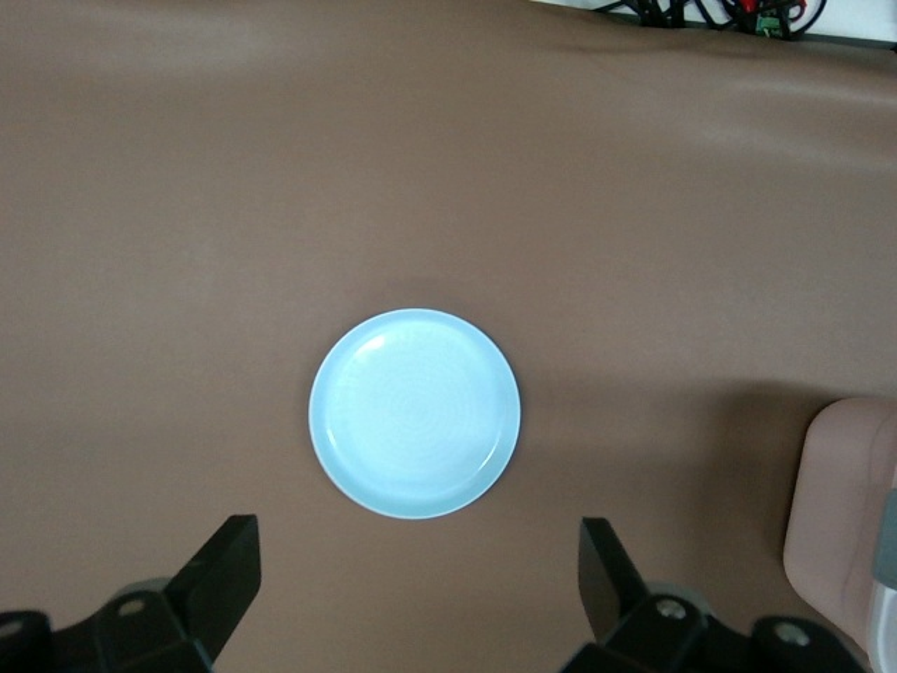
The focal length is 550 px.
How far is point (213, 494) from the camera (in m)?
0.489
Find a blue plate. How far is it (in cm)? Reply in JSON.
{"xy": [415, 398], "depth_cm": 49.4}
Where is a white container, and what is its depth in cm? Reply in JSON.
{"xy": [838, 543], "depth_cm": 42.9}
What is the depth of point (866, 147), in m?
0.519
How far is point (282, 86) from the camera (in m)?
0.494
